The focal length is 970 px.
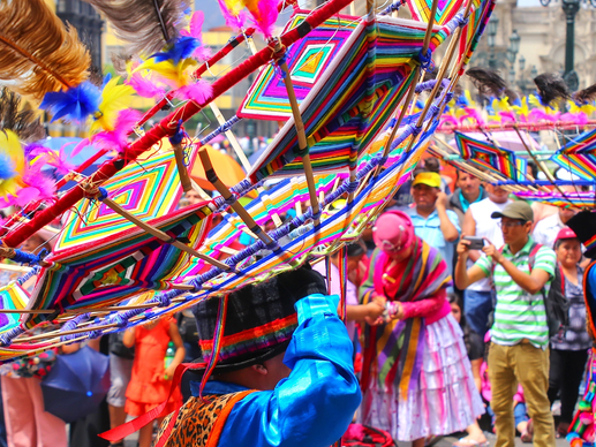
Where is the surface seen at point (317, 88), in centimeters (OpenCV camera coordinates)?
(4, -28, 203)

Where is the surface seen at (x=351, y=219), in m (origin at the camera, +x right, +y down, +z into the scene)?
(0.14, -0.01, 2.51)

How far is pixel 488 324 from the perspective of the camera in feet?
27.9

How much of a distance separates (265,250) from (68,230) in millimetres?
495

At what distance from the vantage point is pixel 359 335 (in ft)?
23.2

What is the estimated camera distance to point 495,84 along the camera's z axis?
5.05 metres

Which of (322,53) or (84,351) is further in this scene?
(84,351)

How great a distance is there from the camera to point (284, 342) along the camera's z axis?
2610 millimetres

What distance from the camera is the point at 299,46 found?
2.03 meters

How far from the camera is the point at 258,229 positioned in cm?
223

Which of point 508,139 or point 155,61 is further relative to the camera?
point 508,139

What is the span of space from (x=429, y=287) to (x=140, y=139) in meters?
5.23

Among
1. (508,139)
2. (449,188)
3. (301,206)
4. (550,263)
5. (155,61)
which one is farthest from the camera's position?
(449,188)

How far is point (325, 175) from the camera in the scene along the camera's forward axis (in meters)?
2.32

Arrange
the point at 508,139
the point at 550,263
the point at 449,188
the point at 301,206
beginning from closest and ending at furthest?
1. the point at 301,206
2. the point at 508,139
3. the point at 550,263
4. the point at 449,188

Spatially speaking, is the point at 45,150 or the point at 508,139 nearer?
the point at 45,150

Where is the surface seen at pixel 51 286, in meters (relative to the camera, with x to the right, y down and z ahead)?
(-0.53, 0.13, 2.05)

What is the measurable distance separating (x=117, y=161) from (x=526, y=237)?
542cm

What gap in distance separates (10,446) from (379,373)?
9.09 feet

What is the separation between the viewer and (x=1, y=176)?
2119mm

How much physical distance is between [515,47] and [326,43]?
2710 centimetres

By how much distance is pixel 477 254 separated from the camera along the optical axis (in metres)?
7.98

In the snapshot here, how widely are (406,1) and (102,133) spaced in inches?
29.7
